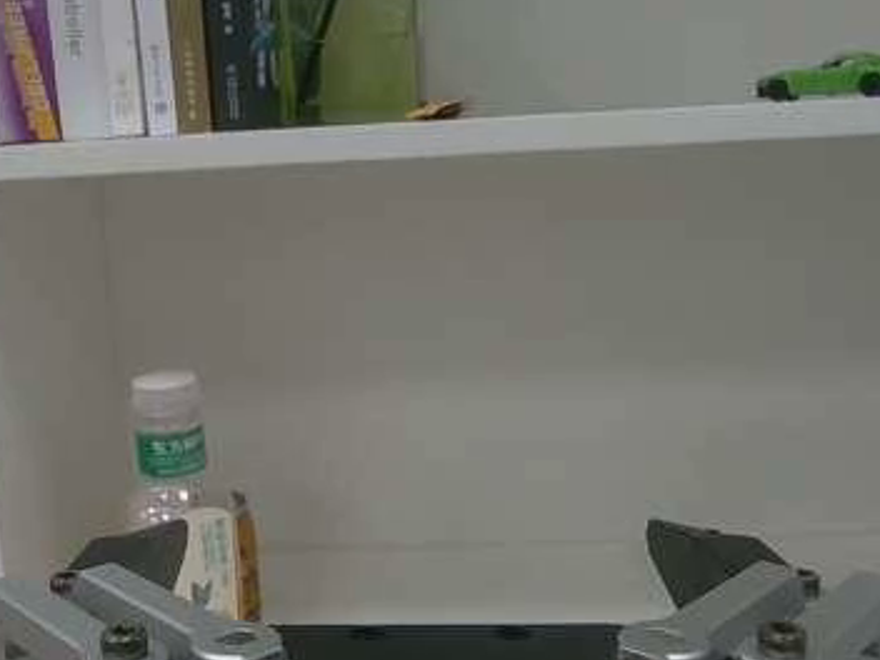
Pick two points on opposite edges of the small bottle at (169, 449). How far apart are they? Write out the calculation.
Actual size: about 4.1 cm
Edges: (137, 449), (207, 451)
Apparent size = sqrt((207 - 137)^2 + (451 - 449)^2) = 70 px
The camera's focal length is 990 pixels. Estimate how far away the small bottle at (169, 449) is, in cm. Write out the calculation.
Depth = focal length * actual size / apparent size = 990 * 4.1 / 70 = 58.0 cm
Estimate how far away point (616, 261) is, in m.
0.754
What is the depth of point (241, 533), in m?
0.640
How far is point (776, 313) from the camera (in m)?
0.754
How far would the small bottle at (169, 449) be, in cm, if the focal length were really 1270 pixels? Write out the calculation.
Depth = focal length * actual size / apparent size = 1270 * 4.1 / 70 = 74.4 cm
